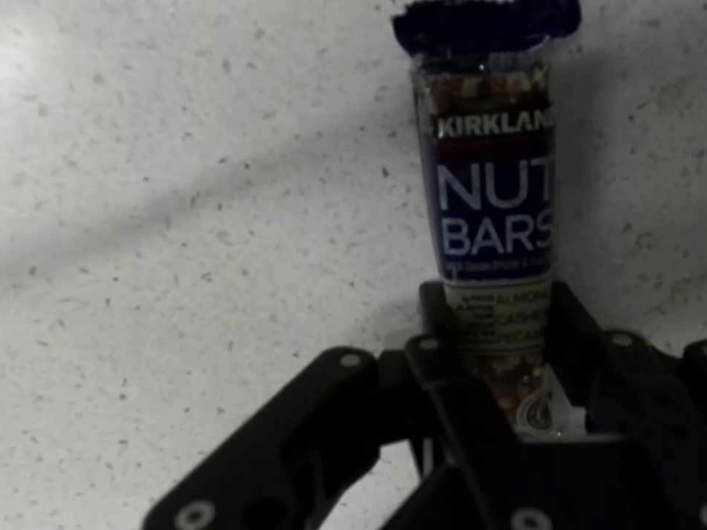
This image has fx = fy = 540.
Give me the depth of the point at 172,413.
0.187 m
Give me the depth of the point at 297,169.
0.151 m
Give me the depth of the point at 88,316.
0.174 m
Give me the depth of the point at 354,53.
0.138 m
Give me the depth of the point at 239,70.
0.142 m
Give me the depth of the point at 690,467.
0.075 m
